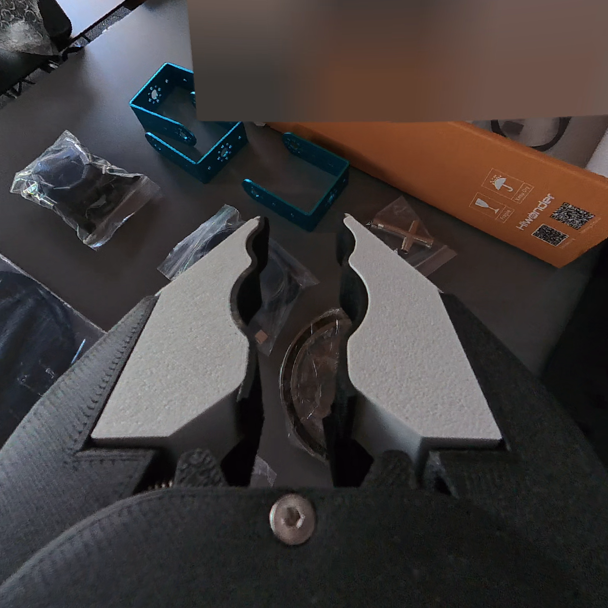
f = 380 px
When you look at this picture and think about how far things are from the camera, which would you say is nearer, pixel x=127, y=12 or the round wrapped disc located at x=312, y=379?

the round wrapped disc located at x=312, y=379

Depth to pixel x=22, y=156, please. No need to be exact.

319 mm

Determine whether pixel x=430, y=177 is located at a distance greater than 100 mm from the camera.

yes

